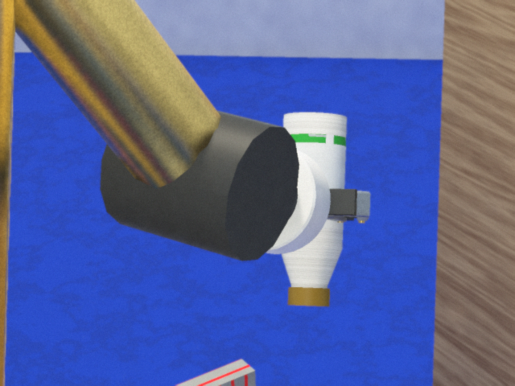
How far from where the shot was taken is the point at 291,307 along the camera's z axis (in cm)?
310.4

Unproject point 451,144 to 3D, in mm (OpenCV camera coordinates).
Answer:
(270, -68, 2137)

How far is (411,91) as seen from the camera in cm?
398.3

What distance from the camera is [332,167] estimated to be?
1.092 m

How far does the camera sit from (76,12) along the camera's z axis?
2.410ft

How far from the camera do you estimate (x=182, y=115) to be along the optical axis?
0.784m

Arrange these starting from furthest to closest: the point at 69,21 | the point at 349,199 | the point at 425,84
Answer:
the point at 425,84 > the point at 349,199 > the point at 69,21

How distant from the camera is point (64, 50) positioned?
745 mm

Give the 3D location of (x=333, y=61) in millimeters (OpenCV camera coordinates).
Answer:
(206, -356, 4162)

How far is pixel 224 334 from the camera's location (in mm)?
3027

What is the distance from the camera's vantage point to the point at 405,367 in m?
2.912

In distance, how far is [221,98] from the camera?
3978mm

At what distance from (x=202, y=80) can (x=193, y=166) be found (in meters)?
3.296

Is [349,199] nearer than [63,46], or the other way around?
[63,46]

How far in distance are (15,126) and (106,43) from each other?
3.167 metres

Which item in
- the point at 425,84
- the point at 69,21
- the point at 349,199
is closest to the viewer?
the point at 69,21

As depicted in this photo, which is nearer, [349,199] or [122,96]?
[122,96]

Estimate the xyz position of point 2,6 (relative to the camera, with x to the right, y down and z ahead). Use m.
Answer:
(-0.119, -0.087, 0.718)

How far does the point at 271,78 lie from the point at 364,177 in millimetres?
605

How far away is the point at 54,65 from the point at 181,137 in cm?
7.7

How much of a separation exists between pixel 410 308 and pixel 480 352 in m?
0.863

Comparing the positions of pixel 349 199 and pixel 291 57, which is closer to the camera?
pixel 349 199

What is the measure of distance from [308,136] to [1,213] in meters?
0.375
